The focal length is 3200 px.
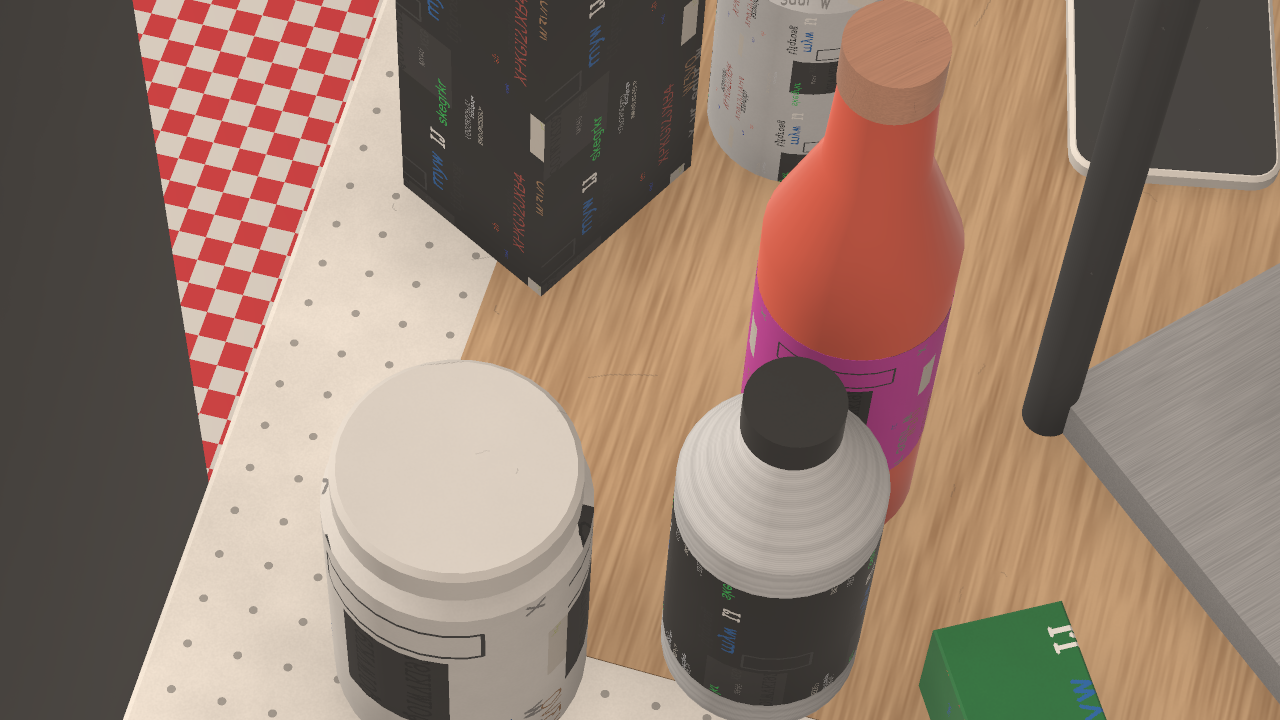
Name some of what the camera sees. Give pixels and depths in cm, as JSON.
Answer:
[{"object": "jar", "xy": [458, 547], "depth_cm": 90.2}]

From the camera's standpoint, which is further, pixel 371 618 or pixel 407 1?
pixel 407 1

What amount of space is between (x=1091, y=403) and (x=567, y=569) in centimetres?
22.4

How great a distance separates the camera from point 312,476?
105.4cm

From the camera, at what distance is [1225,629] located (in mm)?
1033

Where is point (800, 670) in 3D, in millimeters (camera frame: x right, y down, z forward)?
(49, 95, 981)

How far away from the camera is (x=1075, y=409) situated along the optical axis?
3.469ft

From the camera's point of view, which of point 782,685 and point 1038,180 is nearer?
point 782,685

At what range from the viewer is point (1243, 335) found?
1075 mm

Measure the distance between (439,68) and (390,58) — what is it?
113mm

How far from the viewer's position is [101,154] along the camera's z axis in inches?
64.04

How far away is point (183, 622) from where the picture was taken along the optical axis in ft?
3.36

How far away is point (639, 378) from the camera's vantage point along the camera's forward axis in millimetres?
1077

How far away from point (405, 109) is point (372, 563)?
0.719 ft

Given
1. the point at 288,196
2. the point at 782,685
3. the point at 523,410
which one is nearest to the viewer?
the point at 523,410

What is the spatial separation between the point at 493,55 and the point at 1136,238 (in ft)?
0.83

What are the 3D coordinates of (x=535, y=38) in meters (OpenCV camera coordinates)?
(-0.032, -0.098, 0.973)

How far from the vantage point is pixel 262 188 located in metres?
2.19
